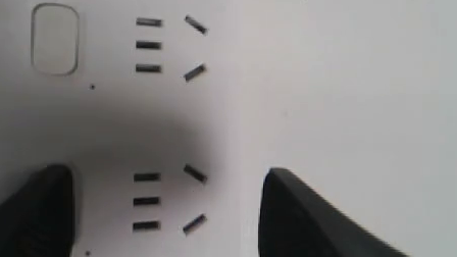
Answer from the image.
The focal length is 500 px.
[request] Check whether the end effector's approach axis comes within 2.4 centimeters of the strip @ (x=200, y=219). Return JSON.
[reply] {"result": true}
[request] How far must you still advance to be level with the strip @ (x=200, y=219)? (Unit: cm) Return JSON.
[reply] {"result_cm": 1.3}
